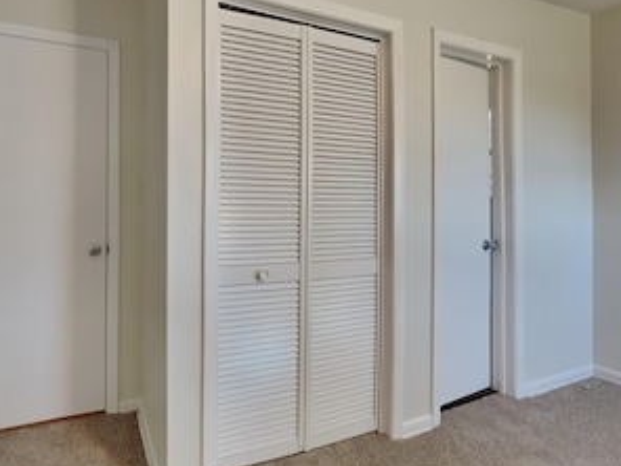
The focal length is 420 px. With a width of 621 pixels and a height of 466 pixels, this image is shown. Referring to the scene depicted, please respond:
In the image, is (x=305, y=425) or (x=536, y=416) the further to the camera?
(x=536, y=416)

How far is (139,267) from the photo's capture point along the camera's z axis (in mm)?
2087

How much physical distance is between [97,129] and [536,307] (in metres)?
2.63

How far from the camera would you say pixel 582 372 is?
3.10 meters

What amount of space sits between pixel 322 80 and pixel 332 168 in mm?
385

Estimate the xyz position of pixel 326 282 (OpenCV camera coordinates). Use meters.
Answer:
(0.02, 0.20, 1.94)

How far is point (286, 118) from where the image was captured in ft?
5.72

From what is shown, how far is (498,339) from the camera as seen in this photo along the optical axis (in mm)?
2752

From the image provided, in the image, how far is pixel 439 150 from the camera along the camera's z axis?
230cm

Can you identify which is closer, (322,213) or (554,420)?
(322,213)

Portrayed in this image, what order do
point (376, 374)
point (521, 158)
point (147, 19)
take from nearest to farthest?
point (147, 19)
point (376, 374)
point (521, 158)

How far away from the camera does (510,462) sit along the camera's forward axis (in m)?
2.07

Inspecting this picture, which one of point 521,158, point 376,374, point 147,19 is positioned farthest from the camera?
point 521,158

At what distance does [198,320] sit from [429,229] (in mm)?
1245

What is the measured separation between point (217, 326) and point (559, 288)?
2.22 metres

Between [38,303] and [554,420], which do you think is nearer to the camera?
[38,303]

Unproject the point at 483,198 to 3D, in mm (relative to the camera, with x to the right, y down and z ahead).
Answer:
(889, -219, 2632)

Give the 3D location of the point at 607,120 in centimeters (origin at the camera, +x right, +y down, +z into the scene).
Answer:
(170, -72, 300)

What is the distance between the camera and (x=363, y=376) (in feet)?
6.92

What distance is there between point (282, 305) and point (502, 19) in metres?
2.00

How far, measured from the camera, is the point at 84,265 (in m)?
1.95

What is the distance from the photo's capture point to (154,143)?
159cm

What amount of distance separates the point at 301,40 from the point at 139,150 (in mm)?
973
